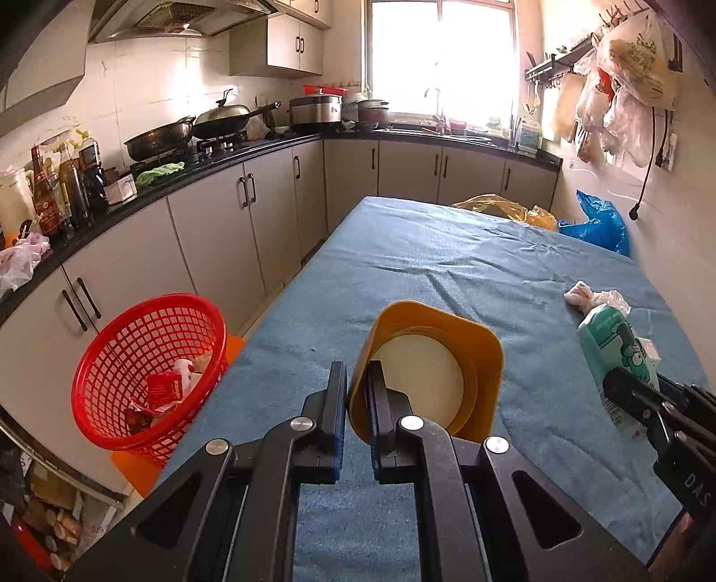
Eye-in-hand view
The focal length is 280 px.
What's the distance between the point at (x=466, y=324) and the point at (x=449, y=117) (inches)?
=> The distance is about 80.0 inches.
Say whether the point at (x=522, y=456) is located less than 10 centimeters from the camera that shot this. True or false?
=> True
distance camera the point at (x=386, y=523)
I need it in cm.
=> Roughly 12.2 centimeters.
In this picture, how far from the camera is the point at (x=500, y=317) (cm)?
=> It's 26.8 centimeters away.
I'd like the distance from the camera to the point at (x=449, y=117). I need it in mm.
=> 1567 millimeters, roughly.
